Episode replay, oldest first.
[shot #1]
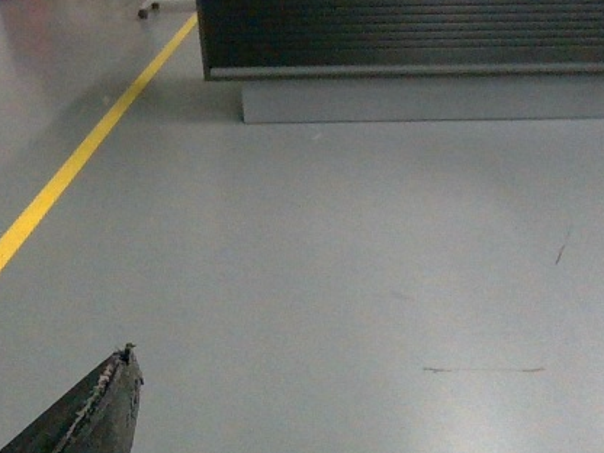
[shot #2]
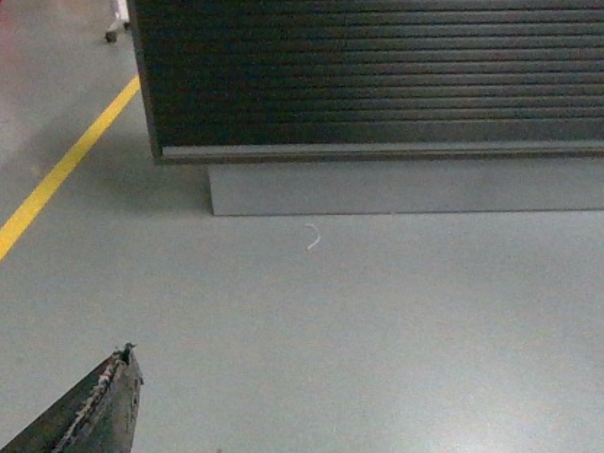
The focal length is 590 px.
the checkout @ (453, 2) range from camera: 1.01 metres.
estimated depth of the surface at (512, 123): 1.11 metres.
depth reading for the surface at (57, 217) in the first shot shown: 1.29 metres.
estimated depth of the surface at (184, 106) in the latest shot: 1.10 metres.
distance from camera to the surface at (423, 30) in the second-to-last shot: 1.59 metres.
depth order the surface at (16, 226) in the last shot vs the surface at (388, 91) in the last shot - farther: The surface at (16, 226) in the last shot.
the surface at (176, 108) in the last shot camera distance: 1.11 metres.
